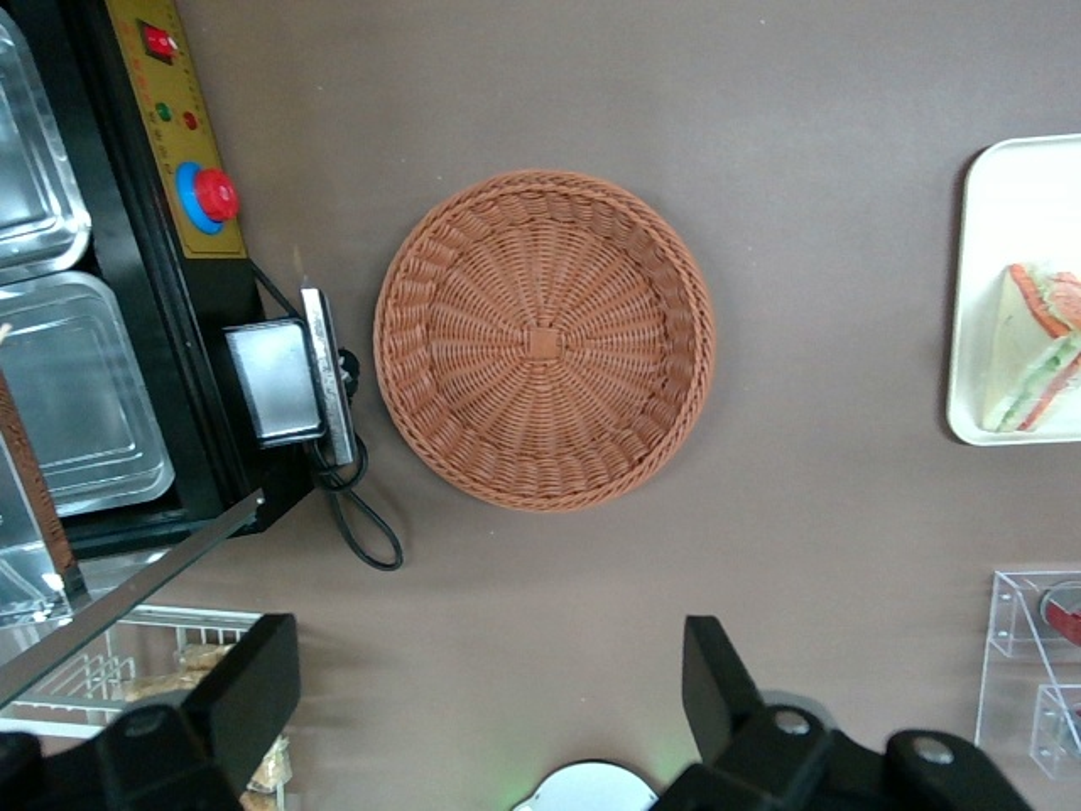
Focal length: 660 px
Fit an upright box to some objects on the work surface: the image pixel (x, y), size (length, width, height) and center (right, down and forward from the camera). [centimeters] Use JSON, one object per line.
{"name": "round wicker basket", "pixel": [544, 340], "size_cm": [28.3, 27.9, 6.0], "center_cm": [0.4, -5.2, 58.5]}

